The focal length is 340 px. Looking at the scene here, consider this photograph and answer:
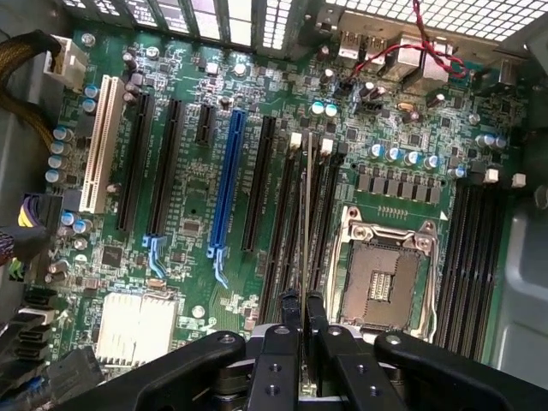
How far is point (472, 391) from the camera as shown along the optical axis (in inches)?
3.15

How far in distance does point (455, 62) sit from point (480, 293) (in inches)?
6.36

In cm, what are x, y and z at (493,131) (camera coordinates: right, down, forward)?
(16.1, -5.7, 24.3)

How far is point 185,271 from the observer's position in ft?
0.738

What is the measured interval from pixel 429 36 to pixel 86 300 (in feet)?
0.905

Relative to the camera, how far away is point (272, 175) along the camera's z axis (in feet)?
0.752

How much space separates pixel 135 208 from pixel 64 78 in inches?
3.45

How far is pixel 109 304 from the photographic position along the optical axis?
0.209 meters

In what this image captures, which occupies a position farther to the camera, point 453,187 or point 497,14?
point 453,187

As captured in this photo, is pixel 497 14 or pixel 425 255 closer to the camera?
pixel 497 14

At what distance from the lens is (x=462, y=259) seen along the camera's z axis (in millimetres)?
235

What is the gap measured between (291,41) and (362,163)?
92 mm

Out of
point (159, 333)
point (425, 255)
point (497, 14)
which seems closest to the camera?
point (497, 14)

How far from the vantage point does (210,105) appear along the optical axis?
0.706 ft

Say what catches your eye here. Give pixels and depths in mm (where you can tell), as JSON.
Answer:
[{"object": "ram", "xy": [307, 215]}, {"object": "open processor socket", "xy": [381, 283], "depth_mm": 234}, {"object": "green motherboard", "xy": [193, 232], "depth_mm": 225}]

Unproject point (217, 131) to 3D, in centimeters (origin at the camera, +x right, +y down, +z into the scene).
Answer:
(-3.8, -5.2, 22.6)

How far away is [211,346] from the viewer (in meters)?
0.098

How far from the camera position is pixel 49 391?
0.524ft
